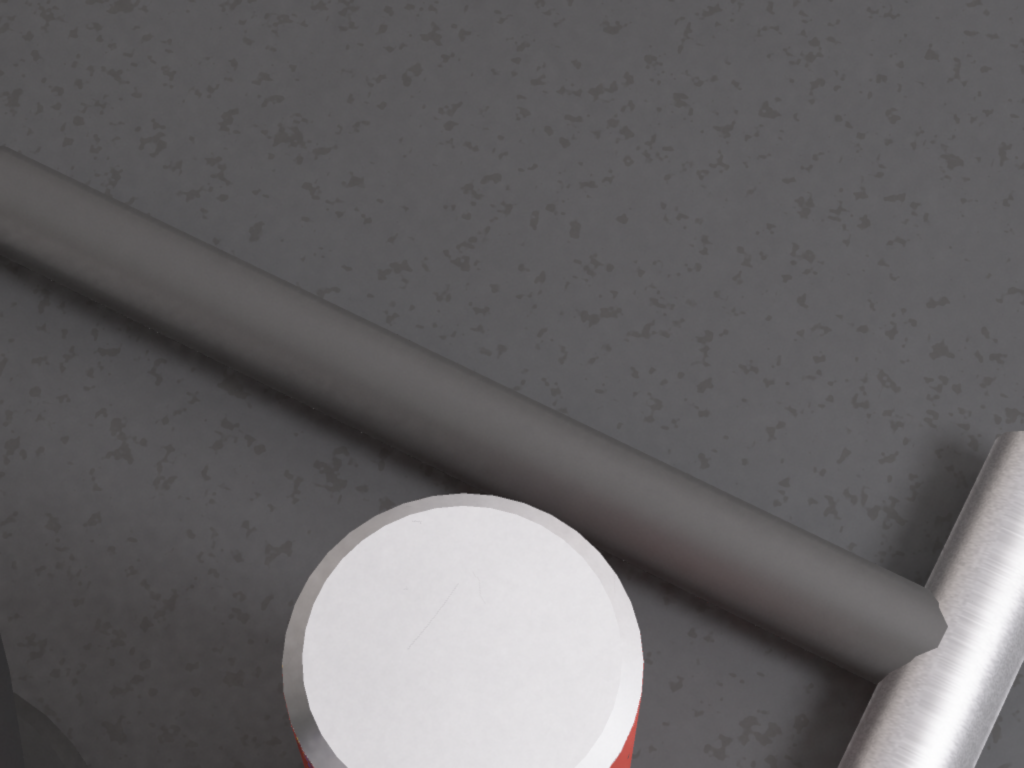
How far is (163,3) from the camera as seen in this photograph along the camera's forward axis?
0.64 metres

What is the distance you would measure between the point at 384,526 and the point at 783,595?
13.1cm

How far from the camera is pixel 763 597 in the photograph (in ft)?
1.80

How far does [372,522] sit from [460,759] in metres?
0.05

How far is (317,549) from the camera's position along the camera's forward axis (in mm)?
578

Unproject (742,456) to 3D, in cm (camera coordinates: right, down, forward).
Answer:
(5.6, 1.8, 58.7)

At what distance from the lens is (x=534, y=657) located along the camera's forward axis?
1.444 ft

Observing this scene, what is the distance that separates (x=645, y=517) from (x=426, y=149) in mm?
124

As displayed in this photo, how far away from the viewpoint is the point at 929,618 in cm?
54.4

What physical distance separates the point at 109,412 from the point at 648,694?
0.15 m

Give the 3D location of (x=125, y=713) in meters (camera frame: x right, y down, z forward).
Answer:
(-0.089, 0.076, 0.562)

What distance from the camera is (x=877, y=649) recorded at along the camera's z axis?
54.4 cm

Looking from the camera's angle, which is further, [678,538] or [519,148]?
[519,148]

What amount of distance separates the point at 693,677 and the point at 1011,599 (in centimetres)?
7.5

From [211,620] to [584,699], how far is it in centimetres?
15.8

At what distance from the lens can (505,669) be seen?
43.9 cm

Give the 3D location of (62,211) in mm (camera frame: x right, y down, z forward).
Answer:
(-108, -42, 586)

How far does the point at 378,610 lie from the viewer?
444 mm

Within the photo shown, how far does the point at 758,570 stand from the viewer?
0.55 metres

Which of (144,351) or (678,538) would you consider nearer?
(678,538)
